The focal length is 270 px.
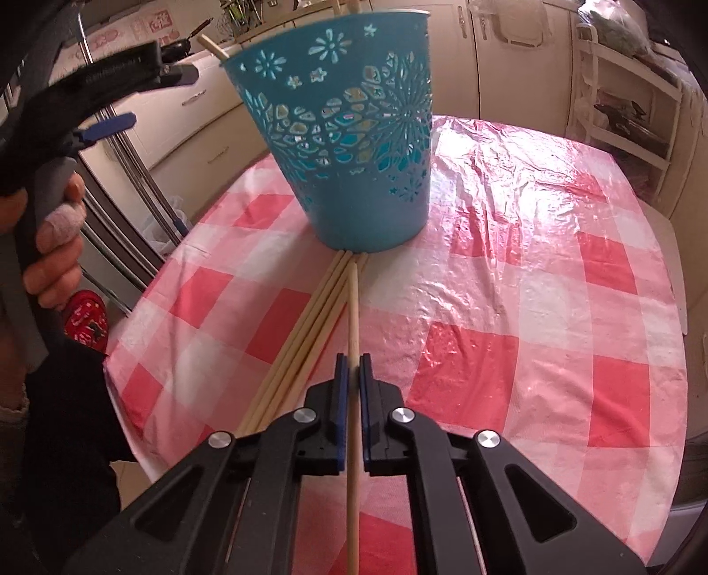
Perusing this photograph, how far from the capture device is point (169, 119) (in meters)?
0.75

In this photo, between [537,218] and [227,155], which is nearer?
[537,218]

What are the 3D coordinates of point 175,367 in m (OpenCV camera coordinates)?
(-0.141, 0.056, 0.176)

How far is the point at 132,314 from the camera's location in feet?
0.74

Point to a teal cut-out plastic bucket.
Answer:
(349, 141)

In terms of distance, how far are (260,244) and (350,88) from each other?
170 millimetres

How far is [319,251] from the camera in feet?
0.70

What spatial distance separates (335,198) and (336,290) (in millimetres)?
62

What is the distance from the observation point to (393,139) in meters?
0.13

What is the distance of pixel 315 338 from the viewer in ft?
0.55

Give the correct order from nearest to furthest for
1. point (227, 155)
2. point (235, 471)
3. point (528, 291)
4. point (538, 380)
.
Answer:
point (235, 471) → point (538, 380) → point (528, 291) → point (227, 155)

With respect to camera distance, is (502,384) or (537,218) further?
(537,218)

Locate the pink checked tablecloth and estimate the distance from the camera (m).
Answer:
(508,309), 0.148 m

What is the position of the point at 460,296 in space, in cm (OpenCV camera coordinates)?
(6.7, 0.0, 16.3)

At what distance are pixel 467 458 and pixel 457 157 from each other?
287mm

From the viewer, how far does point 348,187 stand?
0.15m

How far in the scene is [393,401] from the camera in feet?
0.29

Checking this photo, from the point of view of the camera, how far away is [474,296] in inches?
6.33

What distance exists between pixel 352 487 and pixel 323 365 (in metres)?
0.07
